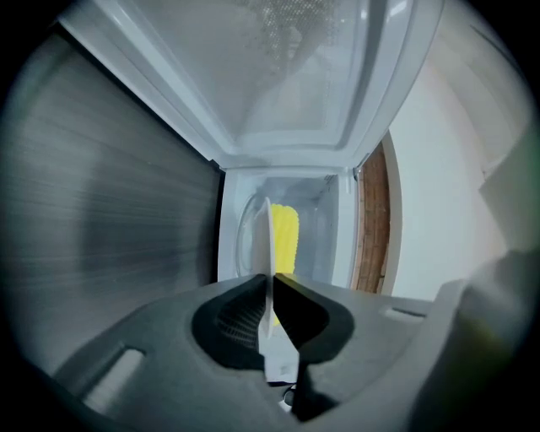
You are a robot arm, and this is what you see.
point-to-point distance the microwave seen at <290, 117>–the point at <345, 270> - 225 mm
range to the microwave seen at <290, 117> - 113 mm
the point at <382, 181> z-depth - 583 mm
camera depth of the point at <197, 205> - 179 mm
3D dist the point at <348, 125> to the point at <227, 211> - 218 mm
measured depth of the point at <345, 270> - 177 mm
